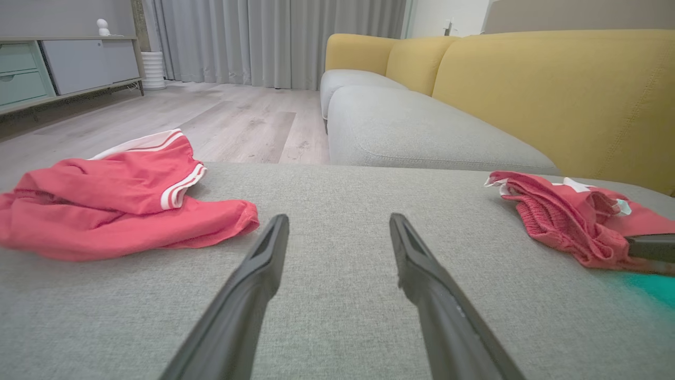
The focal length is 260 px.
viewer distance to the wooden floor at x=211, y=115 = 1992 millimeters
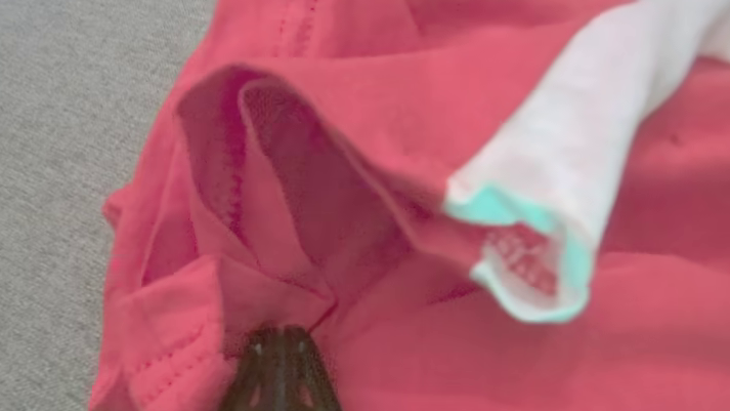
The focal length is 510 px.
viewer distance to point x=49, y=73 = 179 millimeters
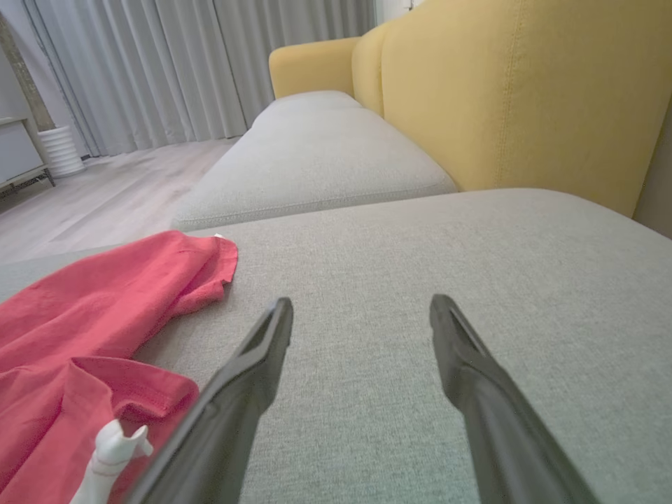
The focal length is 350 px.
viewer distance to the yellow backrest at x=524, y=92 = 520 millimeters
